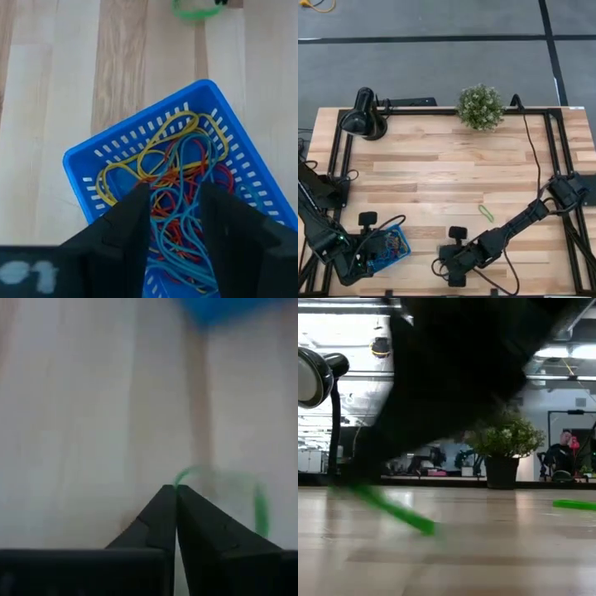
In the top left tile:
> Ignoring left-right and up-down, how far ahead of the fingers along the approach axis is the blue bin at (x=100, y=157)? Give it in centimetres. Answer in JSON.
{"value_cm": 9.5}
> How much left-right adjustment before the fingers are lined up with the blue bin at (x=100, y=157)? Give it in centimetres. Answer in JSON. Positive means right.
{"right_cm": -4.9}
